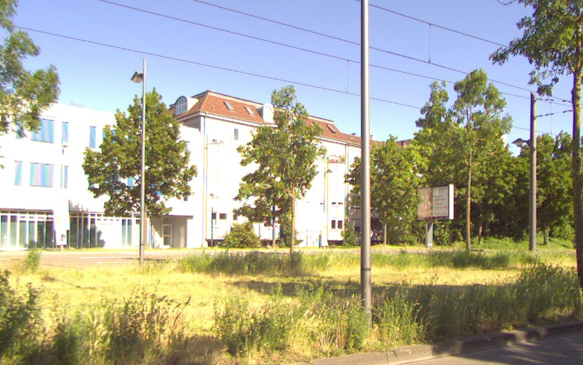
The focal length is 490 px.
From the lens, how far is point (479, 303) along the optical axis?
6.83 meters

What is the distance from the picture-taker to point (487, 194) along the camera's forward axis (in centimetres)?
4520

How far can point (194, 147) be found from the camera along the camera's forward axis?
46.0 meters

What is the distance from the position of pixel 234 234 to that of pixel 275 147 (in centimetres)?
3087

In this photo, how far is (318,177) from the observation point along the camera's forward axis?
197 feet

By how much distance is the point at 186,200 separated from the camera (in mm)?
44936

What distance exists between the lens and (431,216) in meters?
46.1

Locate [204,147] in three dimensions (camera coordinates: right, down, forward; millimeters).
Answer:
(-8784, -3300, 48520)

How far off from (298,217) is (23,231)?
29252 mm

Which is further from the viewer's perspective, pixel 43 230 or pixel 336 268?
pixel 43 230

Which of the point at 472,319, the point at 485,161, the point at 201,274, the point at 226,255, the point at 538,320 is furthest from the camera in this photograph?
the point at 485,161

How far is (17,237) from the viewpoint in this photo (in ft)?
115

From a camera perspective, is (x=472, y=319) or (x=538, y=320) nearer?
(x=472, y=319)

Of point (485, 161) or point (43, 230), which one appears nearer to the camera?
point (43, 230)

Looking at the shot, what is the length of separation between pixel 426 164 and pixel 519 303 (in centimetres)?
5346

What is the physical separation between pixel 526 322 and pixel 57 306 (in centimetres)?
708

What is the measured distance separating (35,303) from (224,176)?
4118 cm

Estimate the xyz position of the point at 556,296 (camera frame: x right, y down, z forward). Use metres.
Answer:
(4.30, 1.78, 8.09)

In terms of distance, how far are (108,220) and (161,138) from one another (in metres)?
13.6

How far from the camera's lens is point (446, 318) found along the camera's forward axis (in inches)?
247

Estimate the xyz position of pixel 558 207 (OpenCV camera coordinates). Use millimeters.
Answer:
(24618, 2307, 46693)

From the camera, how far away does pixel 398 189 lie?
40.6 m

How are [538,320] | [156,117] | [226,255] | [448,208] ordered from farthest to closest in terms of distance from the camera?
[448,208] > [156,117] > [226,255] > [538,320]
